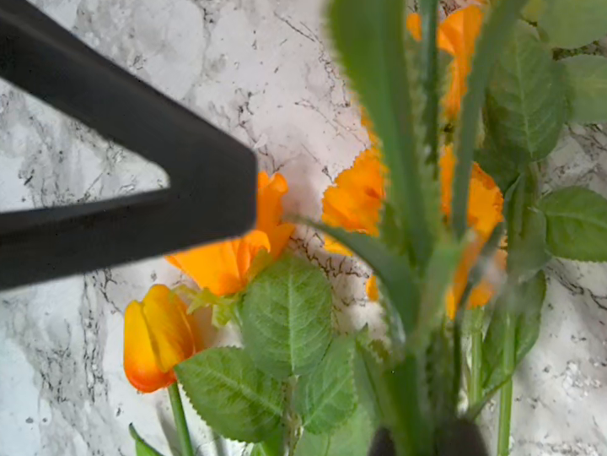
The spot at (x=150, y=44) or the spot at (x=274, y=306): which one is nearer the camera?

The spot at (x=274, y=306)

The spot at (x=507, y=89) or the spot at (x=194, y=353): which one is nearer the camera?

The spot at (x=507, y=89)

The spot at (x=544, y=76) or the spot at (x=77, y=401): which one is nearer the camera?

The spot at (x=544, y=76)

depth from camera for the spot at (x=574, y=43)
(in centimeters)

24 cm

